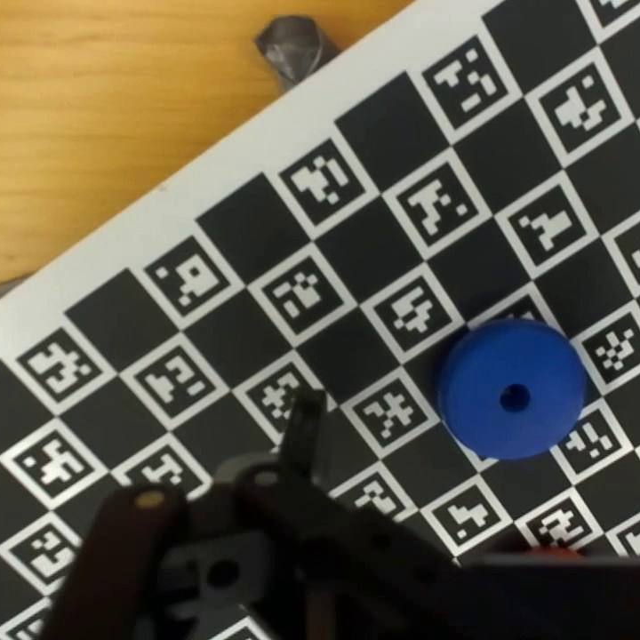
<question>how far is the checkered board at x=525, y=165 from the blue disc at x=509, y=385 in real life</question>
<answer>54 mm.</answer>
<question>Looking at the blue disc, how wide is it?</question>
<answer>37 mm.</answer>
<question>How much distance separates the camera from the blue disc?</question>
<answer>164 mm.</answer>
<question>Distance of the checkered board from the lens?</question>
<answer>158 mm.</answer>
